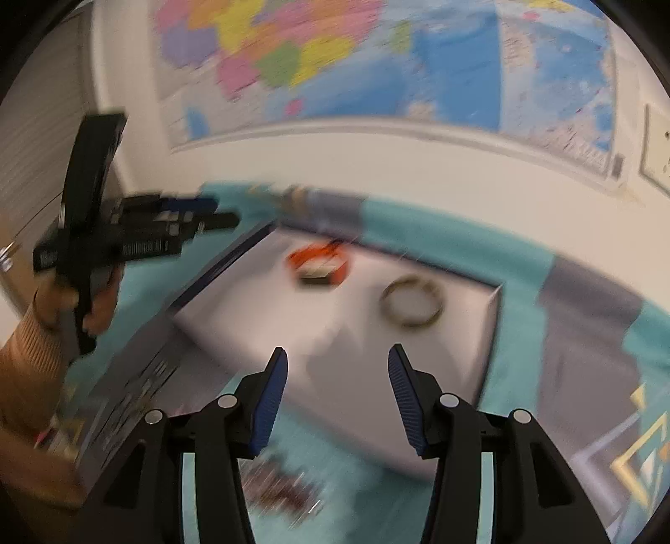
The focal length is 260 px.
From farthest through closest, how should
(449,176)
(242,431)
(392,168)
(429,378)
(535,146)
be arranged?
(392,168), (449,176), (535,146), (429,378), (242,431)

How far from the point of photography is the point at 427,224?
29.0 cm

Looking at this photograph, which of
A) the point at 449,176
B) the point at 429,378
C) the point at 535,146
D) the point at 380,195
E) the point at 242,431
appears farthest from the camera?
the point at 380,195

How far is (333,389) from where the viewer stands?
0.192 meters

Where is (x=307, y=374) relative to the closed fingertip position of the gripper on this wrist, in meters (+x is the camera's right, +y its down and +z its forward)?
(-0.025, 0.033, 0.075)

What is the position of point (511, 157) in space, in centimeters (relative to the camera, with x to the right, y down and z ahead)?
(18.2, -13.8, 19.5)

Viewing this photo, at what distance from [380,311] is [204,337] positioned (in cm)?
18.2

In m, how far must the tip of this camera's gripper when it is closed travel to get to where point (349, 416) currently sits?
0.074

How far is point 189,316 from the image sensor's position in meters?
0.254

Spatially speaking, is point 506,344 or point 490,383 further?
point 506,344

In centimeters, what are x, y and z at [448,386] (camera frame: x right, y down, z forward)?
(8.8, 7.6, 18.0)

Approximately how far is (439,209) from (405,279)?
0.106 metres

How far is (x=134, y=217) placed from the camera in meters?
0.131

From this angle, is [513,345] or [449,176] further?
[449,176]

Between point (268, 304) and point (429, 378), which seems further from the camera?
point (268, 304)

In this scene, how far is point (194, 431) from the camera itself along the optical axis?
63 mm

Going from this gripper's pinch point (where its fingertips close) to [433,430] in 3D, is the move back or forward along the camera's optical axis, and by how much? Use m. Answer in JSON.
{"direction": "back", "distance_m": 0.064}

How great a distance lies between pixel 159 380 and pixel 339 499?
8.13 inches

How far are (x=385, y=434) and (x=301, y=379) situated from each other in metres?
0.081

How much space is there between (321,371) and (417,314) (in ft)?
0.337

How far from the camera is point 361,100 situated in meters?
0.245

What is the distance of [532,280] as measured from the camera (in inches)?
9.31

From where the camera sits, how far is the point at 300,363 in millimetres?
212

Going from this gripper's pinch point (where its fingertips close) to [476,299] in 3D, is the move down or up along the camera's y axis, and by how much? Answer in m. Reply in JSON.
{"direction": "up", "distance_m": 0.027}

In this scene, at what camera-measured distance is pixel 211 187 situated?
50.1cm

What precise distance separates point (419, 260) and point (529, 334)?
0.137 meters

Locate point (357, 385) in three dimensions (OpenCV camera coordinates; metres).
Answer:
(0.017, 0.075, 0.193)
